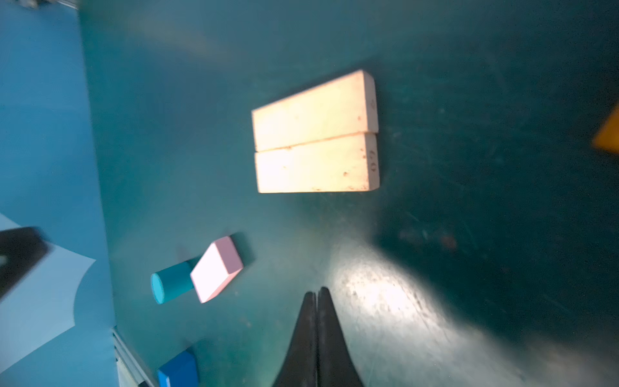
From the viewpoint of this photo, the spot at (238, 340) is 195 mm away.
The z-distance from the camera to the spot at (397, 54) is 98 mm.
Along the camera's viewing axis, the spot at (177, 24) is 213 mm out.
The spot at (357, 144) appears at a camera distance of 98 mm.
